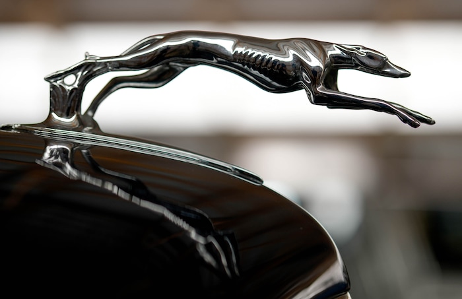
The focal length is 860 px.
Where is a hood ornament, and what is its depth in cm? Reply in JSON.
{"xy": [230, 57], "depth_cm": 46.2}
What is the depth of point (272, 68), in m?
0.46
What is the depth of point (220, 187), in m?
0.43
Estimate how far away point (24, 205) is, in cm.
39.2
